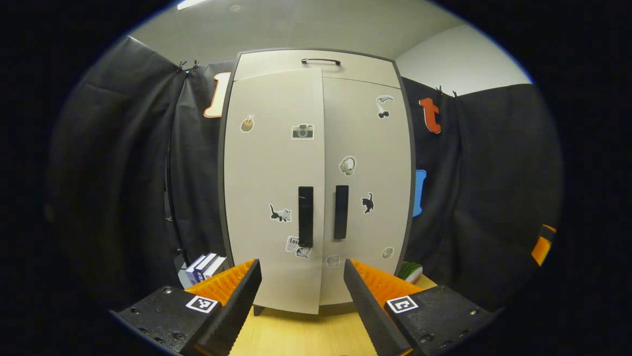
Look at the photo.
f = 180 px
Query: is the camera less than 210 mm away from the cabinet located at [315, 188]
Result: No.
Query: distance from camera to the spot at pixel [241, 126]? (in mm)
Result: 379
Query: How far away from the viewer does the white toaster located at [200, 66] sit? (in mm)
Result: Not in view.
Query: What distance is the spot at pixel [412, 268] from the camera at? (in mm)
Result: 592
